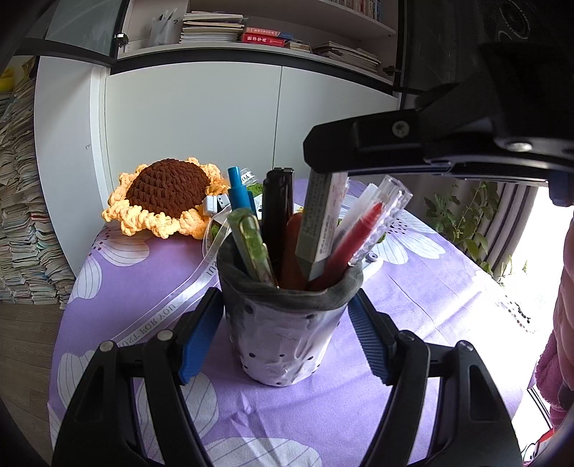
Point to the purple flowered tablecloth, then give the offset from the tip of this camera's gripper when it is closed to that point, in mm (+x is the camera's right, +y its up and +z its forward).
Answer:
(143, 283), offset (-154, -17, 63)

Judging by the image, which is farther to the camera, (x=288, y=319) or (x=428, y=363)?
(x=288, y=319)

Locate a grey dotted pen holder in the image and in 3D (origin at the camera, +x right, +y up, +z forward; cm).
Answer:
[287,327], at (0.0, -3.8, 8.6)

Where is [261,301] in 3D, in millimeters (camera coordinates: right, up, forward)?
(-10, -25, 81)

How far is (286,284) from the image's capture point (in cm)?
10.4

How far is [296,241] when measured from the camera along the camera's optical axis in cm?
10.0

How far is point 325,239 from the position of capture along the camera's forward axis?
0.299ft

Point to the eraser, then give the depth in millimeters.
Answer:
[319,223], 87 millimeters

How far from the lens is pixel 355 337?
17.1 centimetres

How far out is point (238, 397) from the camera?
0.12 metres

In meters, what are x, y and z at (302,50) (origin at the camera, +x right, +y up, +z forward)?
(0.049, 0.631, 0.556)

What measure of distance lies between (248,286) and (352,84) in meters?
0.80

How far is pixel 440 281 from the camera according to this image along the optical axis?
0.24 metres

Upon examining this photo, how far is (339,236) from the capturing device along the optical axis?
9.8cm

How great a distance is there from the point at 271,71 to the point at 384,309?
644 millimetres

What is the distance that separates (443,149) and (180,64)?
25.44 inches

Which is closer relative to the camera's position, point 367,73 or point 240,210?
point 240,210

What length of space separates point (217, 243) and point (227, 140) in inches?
18.48

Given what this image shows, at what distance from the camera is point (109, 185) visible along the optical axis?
0.48 meters

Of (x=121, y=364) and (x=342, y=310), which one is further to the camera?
(x=342, y=310)
